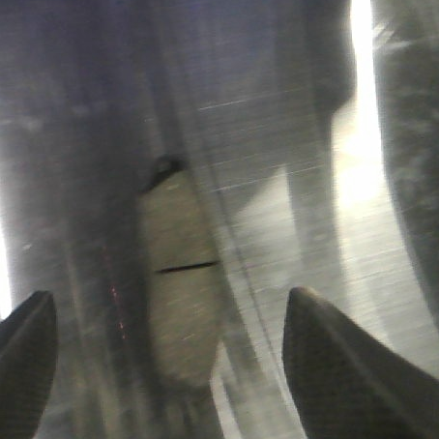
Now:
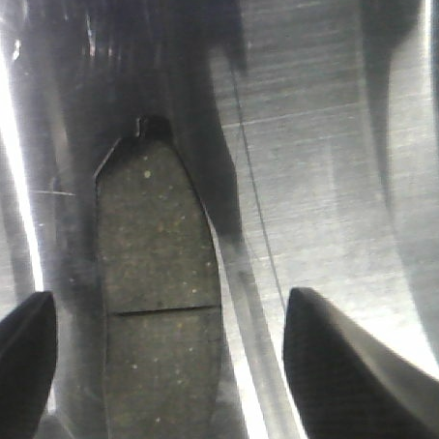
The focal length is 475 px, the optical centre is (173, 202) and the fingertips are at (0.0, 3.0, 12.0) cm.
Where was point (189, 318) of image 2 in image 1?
[202, 270]
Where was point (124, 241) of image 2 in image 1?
[159, 227]
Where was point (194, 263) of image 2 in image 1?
[204, 236]
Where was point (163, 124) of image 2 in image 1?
[178, 162]
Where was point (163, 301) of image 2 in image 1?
[185, 261]
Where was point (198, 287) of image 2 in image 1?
[207, 250]
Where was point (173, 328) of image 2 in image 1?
[192, 277]
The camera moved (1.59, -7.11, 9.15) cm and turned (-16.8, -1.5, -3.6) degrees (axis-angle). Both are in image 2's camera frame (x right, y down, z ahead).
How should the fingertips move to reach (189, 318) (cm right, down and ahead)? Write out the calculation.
Match in image 1: (202, 270)
Lens distortion: small
Corrected for the turn = (202, 270) rotated by (16.8, 1.5, 3.6) degrees = (215, 132)
Disparity in y = 132 − 318 = -186 px
Pixels from centre = 132 − 202 = -70 px
Depth = (focal length × move down − pixels from centre × move ahead) / disparity = (475 × (-7.11) − (-70) × 9.15) / (-186) = (-3377.25 − (-640.5)) / (-186) = -2736.75 / (-186) = 14.7 cm
Right of the camera = (x − centre x) × depth / focal length = (189 − 173) × 14.7 / 475 = 0.5 cm
Down from the camera = (y − centre y) × depth / focal length = (318 − 202) × 14.7 / 475 = 3.6 cm
From the fingertips = (right, down, depth) − fingertips = (0.5, 3.6, 14.7) − (0.0, 3.0, 12.0) = (0.5, 0.6, 2.7) cm
If I closed now, would that point be between the fingertips? no
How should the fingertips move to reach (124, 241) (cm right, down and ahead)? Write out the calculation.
Match in image 1: (159, 227)
Lens distortion: small
Corrected for the turn = (159, 227) rotated by (16.8, 1.5, 3.6) degrees = (174, 85)
Disparity in y = 85 − 241 = -156 px
Pixels from centre = 85 − 202 = -117 px
Depth = (focal length × move down − pixels from centre × move ahead) / disparity = (475 × (-7.11) − (-117) × 9.15) / (-156) = (-3377.25 − (-1070.55)) / (-156) = -2306.7 / (-156) = 14.8 cm
Right of the camera = (x − centre x) × depth / focal length = (124 − 173) × 14.8 / 475 = -1.5 cm
Down from the camera = (y − centre y) × depth / focal length = (241 − 202) × 14.8 / 475 = 1.2 cm
From the fingertips = (right, down, depth) − fingertips = (-1.5, 1.2, 14.8) − (0.0, 3.0, 12.0) = (-1.5, -1.8, 2.8) cm
If I closed now, would that point be between the fingertips? no
